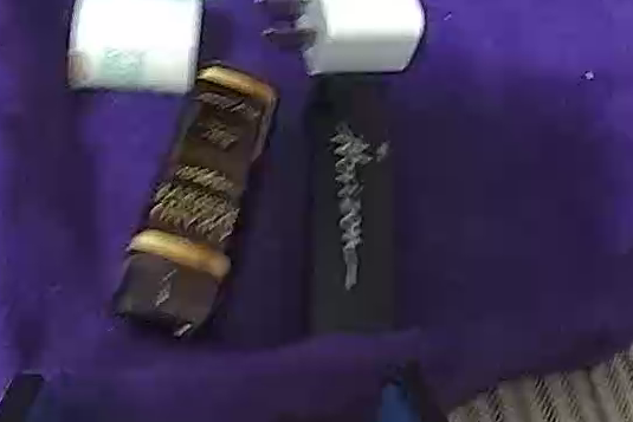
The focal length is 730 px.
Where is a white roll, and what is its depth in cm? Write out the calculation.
Position in the image: (133, 39)
Edge pixels: (70, 35), (197, 47)
Apparent span = sqrt((197 - 70)**2 + (47 - 35)**2) = 128 px
Actual span ~ 3.3 cm
Depth = focal length * actual span / apparent span = 730 * 3.3 / 128 = 18.8 cm
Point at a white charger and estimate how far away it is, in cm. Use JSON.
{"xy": [360, 19], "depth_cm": 19.4}
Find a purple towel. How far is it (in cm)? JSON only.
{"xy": [502, 143], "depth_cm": 20.8}
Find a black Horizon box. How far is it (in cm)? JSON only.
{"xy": [348, 202], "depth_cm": 17.9}
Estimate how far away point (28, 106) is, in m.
0.168
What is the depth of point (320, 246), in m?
0.174
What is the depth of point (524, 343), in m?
0.146
